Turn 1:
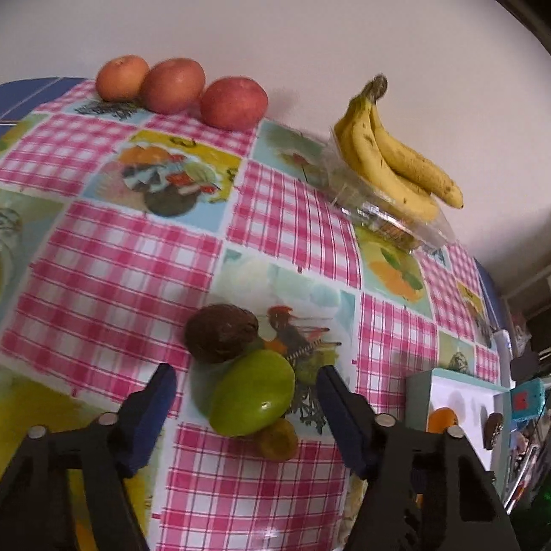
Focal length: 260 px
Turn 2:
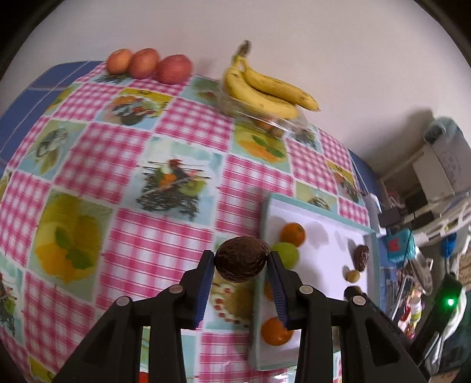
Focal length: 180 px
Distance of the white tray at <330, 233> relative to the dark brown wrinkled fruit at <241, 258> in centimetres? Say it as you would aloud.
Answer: Twenty-five centimetres.
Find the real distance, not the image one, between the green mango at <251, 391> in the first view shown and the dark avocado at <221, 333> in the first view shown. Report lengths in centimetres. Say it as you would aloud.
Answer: Three centimetres.
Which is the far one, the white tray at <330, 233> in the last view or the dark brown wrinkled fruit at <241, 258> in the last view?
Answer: The white tray.
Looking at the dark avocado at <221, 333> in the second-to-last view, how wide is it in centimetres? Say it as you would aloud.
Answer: Four centimetres.
